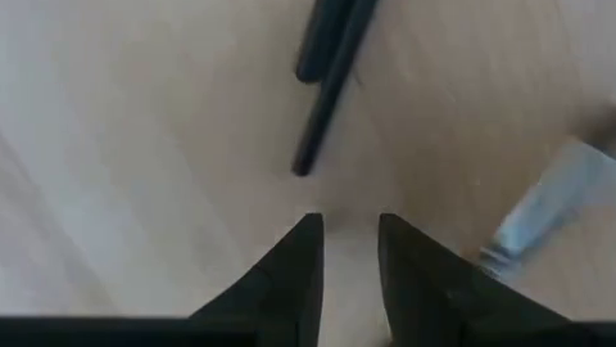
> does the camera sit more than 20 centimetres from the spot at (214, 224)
Nope.
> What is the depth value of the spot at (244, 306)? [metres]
0.061 metres.
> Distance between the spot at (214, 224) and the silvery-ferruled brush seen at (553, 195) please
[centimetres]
I get 8.4 centimetres.
